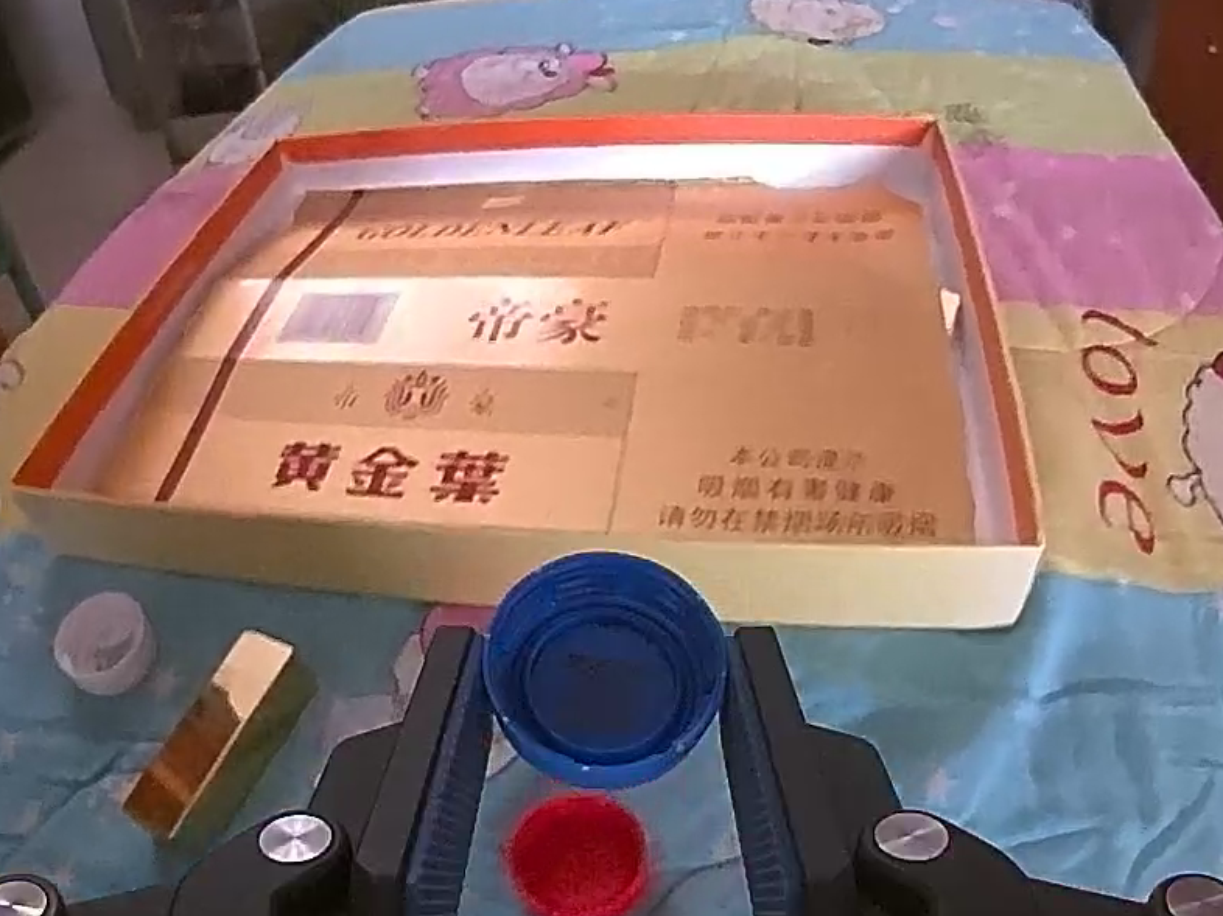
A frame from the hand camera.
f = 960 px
The real-world width of the blue cap @ <604, 680> is close to 31 millimeters.
Measured in 3D, the distance from the white cap @ <103, 644> to the gold block @ <220, 734> is 59 millimeters.
Measured from the camera, the blue cap @ <604, 680> is 121 millimeters away.
The distance from the camera to the red cap @ <578, 862> is 192 millimeters.
